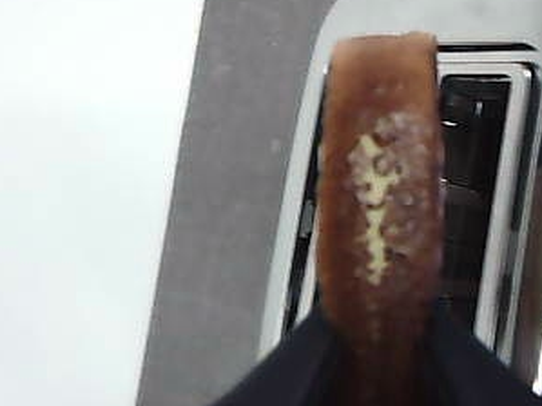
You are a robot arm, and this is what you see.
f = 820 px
From the camera's viewpoint, the closer of the spot at (483, 212) and the spot at (445, 323) is the spot at (445, 323).
The range from the camera to the spot at (506, 78) is 32 cm.
Measured from the camera, the spot at (495, 388) is 9 cm away.
